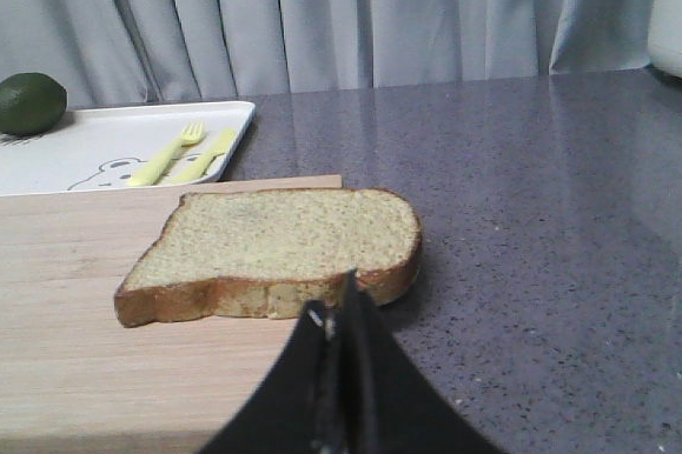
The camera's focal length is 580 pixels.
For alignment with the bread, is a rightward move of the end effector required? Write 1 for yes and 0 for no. 0
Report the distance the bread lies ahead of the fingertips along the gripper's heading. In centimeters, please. 15.7 cm
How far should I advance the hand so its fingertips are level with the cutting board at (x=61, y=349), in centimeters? 11.5 cm
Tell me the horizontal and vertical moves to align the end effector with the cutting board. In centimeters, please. 12.0 cm to the left / 8.7 cm down
